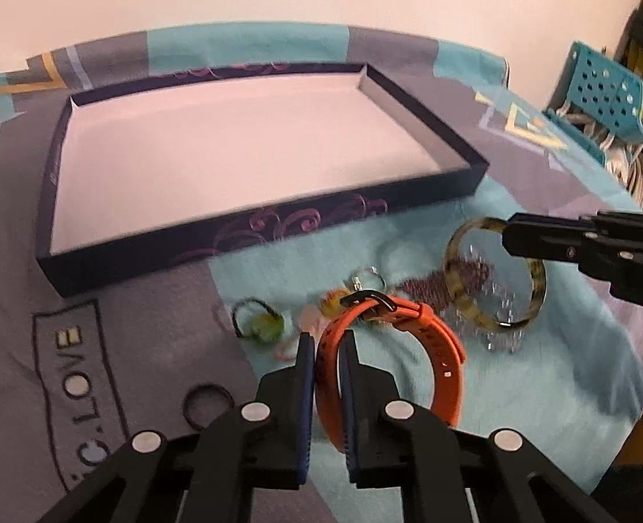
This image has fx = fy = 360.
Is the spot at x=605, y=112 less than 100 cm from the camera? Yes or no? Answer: Yes.
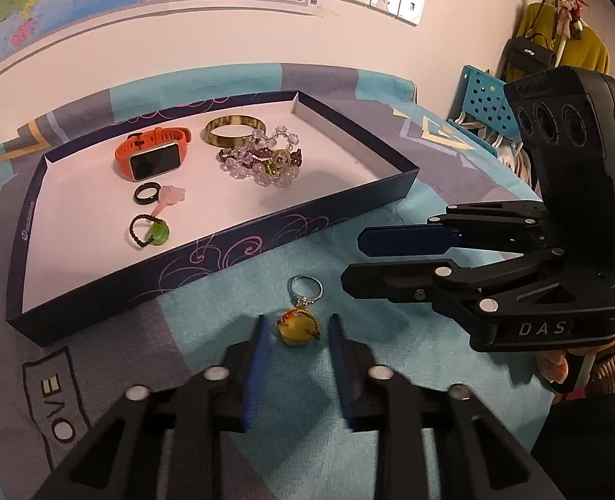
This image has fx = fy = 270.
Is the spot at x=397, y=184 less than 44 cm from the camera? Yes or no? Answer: Yes.
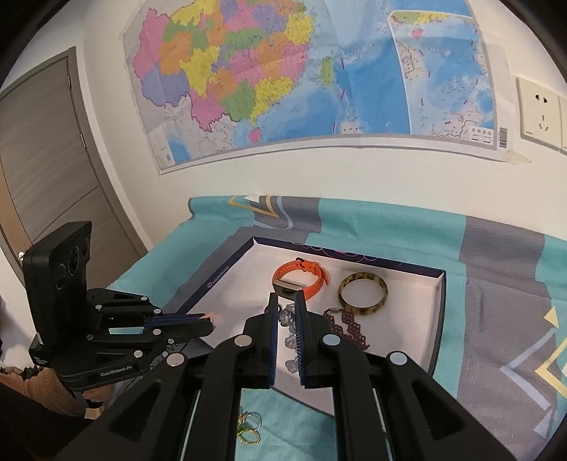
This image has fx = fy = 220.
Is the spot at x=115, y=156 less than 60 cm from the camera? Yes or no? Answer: No.
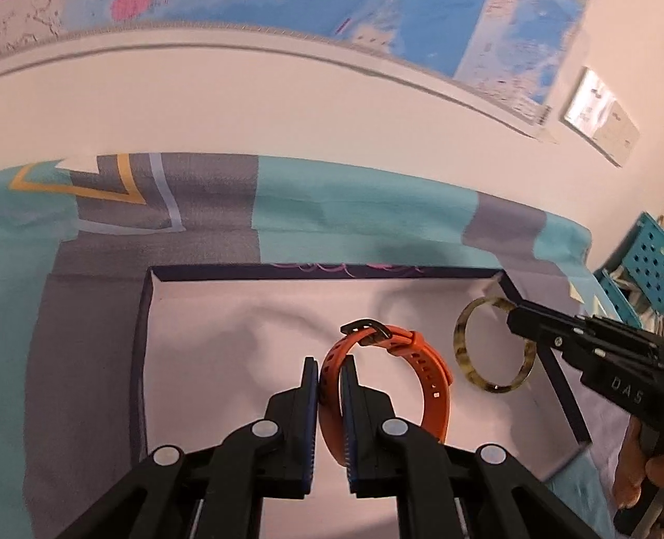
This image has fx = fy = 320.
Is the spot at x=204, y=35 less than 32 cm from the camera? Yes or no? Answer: Yes.
